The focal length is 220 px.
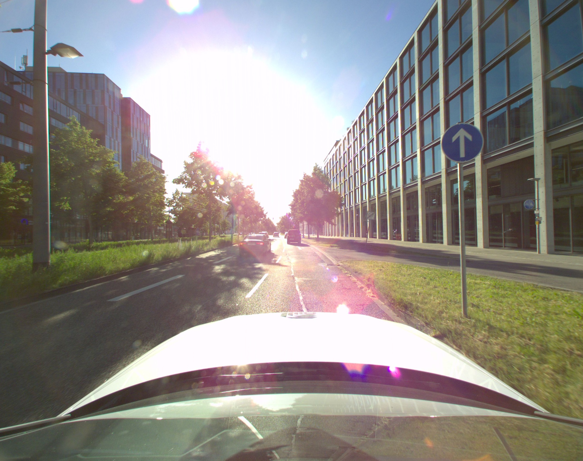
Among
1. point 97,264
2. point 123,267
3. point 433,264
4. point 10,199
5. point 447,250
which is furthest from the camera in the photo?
point 10,199

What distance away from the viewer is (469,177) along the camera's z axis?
22468 mm

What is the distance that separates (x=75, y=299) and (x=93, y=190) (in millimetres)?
20429

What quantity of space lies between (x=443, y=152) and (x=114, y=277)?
949 centimetres

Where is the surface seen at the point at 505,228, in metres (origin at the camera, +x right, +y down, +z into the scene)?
(17.06, -0.03, 17.74)

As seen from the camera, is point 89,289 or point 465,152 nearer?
point 465,152

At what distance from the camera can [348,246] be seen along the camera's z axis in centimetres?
2072

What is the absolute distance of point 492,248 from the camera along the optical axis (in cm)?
1662

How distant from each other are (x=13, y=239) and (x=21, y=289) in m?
50.5

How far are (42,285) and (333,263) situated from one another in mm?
9858

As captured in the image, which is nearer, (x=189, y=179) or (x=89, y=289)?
(x=89, y=289)

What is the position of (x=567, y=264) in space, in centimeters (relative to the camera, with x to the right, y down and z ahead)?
(1188, 152, 953)

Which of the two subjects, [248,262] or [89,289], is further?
[248,262]

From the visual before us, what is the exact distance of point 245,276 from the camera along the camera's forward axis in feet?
24.8

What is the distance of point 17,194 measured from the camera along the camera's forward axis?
68.8 feet

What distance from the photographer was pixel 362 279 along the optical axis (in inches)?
256

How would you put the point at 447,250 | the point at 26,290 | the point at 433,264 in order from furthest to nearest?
the point at 447,250 > the point at 433,264 > the point at 26,290

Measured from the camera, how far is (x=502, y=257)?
12.3 metres

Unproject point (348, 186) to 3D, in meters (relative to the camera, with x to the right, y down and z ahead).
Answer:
(12.57, -9.89, 51.27)

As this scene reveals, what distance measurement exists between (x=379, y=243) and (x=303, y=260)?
17.6m

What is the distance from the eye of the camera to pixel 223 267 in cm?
948

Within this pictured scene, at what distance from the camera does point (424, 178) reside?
24.7 m

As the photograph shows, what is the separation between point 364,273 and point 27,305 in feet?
27.2
